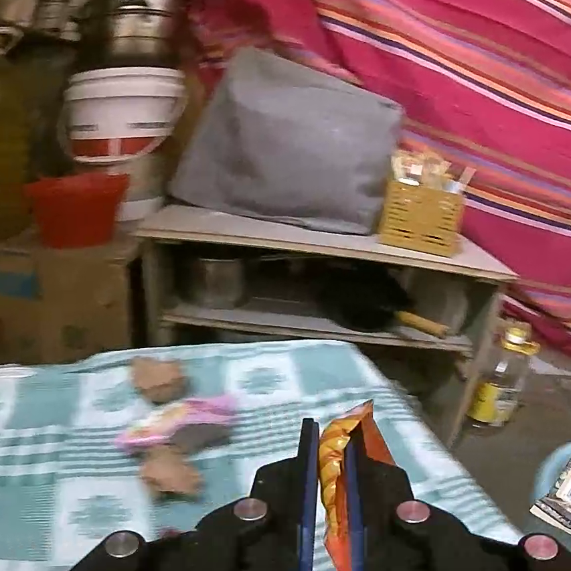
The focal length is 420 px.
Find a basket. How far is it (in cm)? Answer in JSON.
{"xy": [422, 219], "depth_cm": 78.5}
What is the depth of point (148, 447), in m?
0.299
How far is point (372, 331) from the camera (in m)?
0.899
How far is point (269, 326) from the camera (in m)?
0.884
